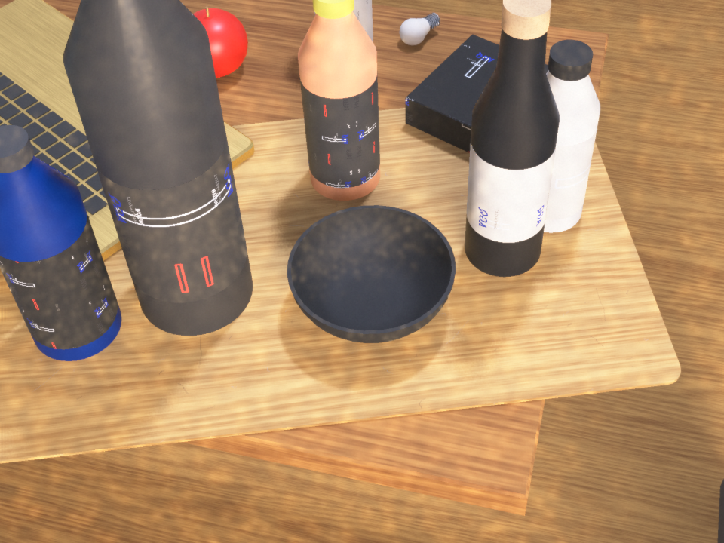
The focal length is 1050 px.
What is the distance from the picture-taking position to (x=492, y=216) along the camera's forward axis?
0.764m

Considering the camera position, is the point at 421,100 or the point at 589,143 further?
the point at 421,100

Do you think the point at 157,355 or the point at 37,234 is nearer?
the point at 37,234

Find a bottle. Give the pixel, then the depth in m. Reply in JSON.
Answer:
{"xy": [340, 102], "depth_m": 0.790}

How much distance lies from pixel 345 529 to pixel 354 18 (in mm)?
959

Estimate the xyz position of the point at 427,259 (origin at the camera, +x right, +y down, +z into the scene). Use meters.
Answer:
(0.050, -0.009, 0.801)

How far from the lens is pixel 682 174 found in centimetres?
198.4

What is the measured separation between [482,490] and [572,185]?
248mm

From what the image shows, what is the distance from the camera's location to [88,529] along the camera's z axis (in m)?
1.556

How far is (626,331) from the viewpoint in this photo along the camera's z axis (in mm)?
774

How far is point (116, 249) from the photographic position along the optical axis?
2.753 ft

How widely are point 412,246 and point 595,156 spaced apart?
19.7 centimetres

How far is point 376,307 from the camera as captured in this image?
0.792m

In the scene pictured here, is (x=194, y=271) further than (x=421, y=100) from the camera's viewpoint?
No

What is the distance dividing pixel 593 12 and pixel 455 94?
1.534 meters

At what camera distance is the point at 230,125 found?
3.018 feet

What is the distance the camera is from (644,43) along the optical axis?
7.350ft

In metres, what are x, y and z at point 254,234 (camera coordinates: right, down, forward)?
(-0.087, -0.030, 0.849)
